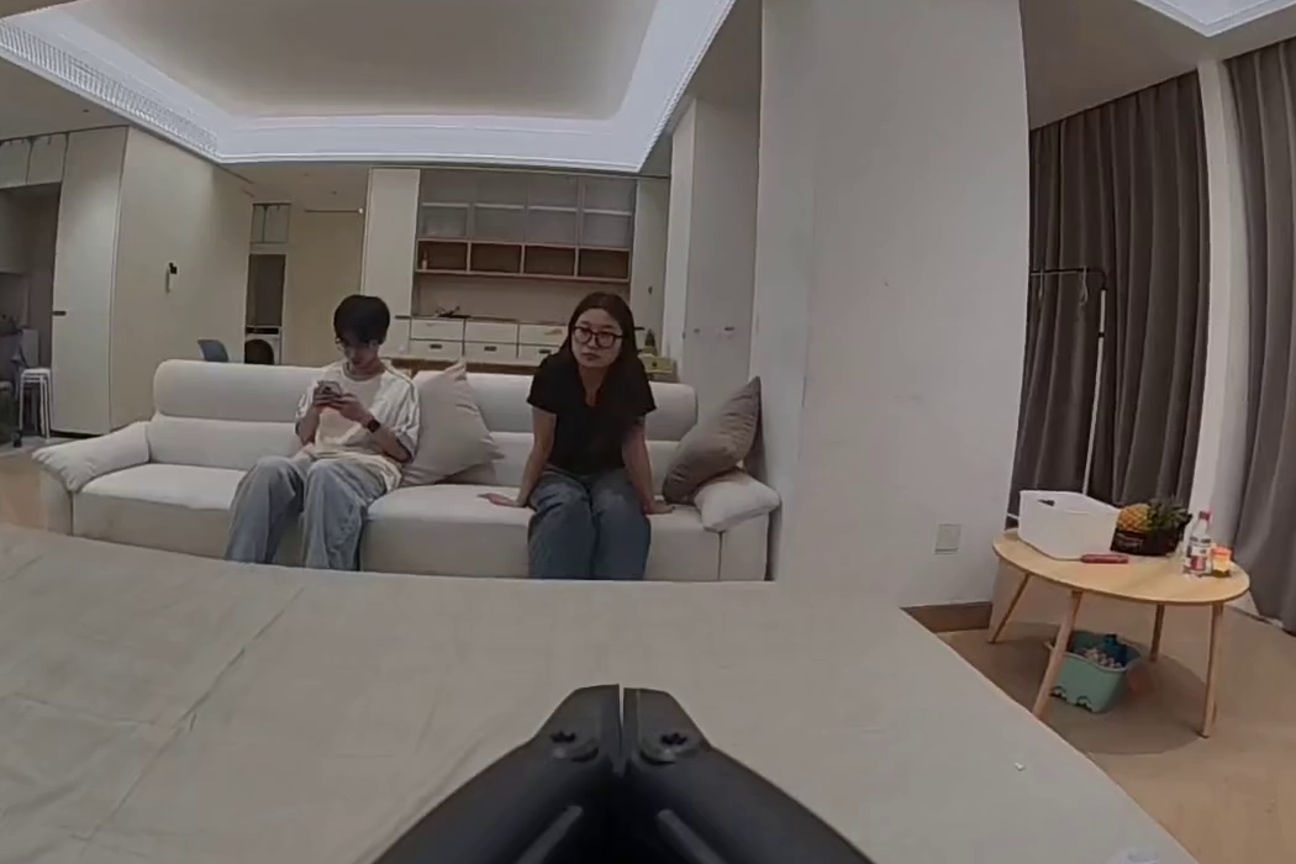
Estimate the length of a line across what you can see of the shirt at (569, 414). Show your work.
True size ≈ 31.6 cm
Endpoints: (535, 408), (632, 427)
Size in pixels = √((632 - 535)² + (427 - 408)²) = 99 px
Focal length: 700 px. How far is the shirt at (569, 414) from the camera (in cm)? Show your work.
Depth = focal length · true size / size in pixels = 700 · 31.6 / 99 = 223.4 cm
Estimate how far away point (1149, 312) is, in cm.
275.2
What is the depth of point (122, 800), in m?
0.50
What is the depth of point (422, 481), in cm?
250.7
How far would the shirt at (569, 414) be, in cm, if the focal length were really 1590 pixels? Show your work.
Depth = focal length · true size / size in pixels = 1590 · 31.6 / 99 = 507.5 cm
